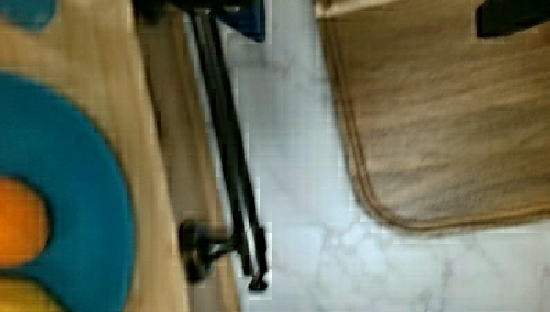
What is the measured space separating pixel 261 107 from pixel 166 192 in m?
0.158

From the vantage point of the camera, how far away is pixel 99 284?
29.0 cm

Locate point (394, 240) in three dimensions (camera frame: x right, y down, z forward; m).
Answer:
(0.111, 0.078, 0.396)

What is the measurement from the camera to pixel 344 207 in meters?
0.405

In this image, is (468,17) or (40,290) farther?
(468,17)

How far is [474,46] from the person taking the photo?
0.377m

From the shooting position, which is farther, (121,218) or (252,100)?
(252,100)

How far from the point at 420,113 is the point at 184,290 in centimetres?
24.9

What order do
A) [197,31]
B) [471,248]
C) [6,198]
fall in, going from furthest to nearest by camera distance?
[471,248], [197,31], [6,198]

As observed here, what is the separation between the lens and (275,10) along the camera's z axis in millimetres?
425

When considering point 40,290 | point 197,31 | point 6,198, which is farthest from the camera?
point 197,31

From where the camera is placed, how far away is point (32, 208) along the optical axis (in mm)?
276

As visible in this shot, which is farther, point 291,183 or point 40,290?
point 291,183

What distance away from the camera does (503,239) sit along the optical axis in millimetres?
381

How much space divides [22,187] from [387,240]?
0.298m

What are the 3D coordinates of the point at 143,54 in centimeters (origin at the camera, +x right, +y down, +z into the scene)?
(-10.3, -7.9, 33.7)

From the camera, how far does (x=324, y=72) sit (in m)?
0.415

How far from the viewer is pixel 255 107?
0.427 metres

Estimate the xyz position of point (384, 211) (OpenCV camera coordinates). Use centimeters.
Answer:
(9.9, 5.0, 38.4)

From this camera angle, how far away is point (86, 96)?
31.1cm

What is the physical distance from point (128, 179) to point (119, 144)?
0.084ft

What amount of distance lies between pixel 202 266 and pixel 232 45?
0.738 ft

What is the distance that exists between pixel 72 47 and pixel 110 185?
0.362 ft
